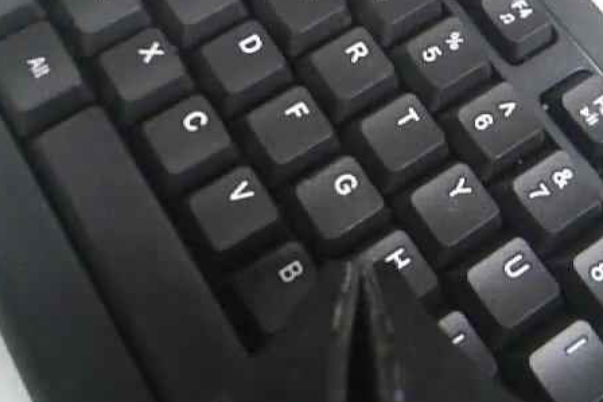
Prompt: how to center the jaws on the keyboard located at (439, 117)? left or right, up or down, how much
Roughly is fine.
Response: 18 mm to the right and 31 mm up in the tool frame.

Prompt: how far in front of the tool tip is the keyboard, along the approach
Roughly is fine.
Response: Roughly 37 mm ahead of the tips.

